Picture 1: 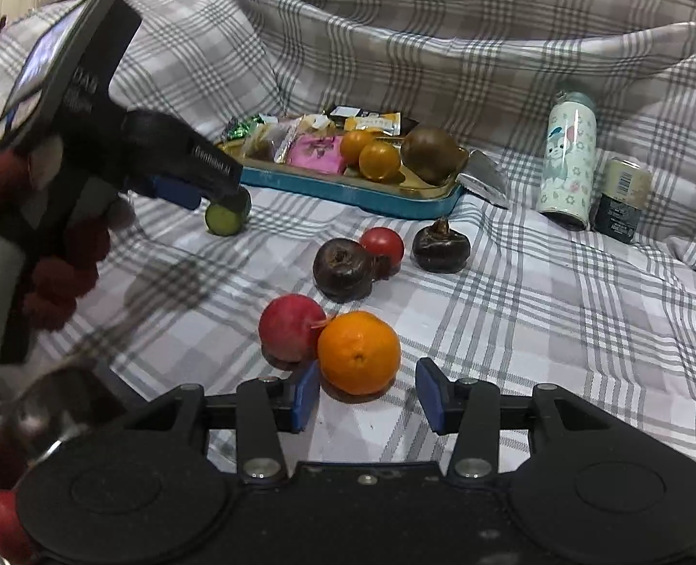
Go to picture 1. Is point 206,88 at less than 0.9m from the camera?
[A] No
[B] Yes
B

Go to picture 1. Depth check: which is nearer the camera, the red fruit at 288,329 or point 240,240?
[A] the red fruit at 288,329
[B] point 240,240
A

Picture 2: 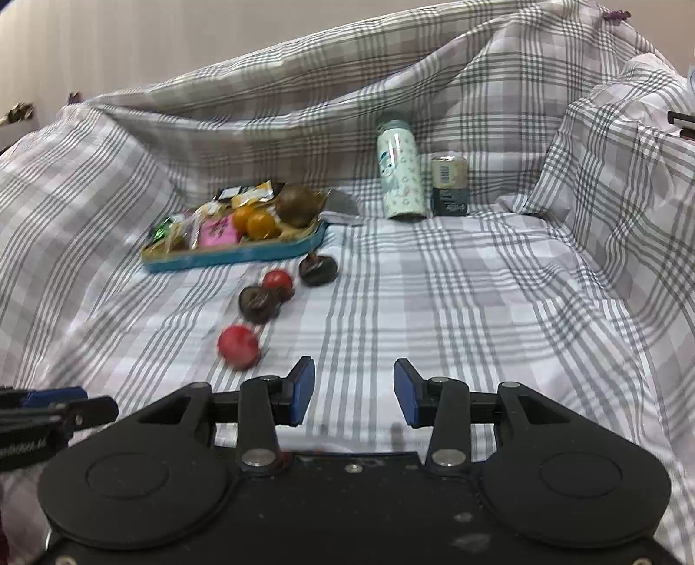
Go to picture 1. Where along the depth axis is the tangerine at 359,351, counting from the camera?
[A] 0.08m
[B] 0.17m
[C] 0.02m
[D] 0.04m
B

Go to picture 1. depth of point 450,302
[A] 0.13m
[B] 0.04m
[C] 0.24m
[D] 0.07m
C

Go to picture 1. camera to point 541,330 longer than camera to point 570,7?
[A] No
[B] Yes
A

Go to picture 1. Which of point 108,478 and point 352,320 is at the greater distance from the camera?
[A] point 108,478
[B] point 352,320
B

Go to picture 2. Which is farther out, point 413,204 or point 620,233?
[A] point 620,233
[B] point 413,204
B

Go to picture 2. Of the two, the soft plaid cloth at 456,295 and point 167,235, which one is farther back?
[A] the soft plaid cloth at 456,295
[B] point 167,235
B

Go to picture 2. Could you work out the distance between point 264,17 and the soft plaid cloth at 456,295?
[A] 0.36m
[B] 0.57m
B

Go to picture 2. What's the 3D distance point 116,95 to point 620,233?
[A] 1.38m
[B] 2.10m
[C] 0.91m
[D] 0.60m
C

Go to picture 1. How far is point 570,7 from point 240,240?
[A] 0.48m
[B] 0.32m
A

